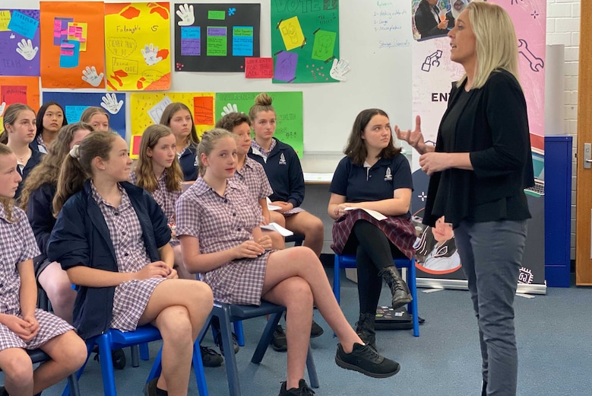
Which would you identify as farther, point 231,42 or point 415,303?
point 231,42

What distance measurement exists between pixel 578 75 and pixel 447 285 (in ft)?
5.03

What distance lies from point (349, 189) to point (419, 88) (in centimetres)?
102

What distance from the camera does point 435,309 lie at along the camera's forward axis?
4.06m

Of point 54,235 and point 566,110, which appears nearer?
point 54,235

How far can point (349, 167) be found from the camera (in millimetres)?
3757

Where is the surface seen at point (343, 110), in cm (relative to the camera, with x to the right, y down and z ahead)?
(33, -61, 495)

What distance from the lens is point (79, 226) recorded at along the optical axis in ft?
7.85

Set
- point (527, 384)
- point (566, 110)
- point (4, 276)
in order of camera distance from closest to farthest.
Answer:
point (4, 276) → point (527, 384) → point (566, 110)

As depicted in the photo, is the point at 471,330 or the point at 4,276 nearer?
the point at 4,276

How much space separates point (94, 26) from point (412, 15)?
227 centimetres

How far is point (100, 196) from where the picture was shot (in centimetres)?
248

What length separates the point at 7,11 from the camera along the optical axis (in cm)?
515

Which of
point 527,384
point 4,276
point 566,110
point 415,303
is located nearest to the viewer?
point 4,276

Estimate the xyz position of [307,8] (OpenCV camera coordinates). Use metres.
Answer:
(0.08, -1.30, 4.90)

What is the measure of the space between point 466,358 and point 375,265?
58 cm

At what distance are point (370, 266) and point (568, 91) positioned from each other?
2.18 metres

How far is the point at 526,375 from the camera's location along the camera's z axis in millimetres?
2976

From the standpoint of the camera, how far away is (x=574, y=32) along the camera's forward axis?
15.4 feet

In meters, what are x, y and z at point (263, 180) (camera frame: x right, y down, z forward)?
(-0.16, -0.09, 3.55)

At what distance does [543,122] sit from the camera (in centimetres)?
426

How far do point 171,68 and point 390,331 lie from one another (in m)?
2.55

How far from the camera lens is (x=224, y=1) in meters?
4.99
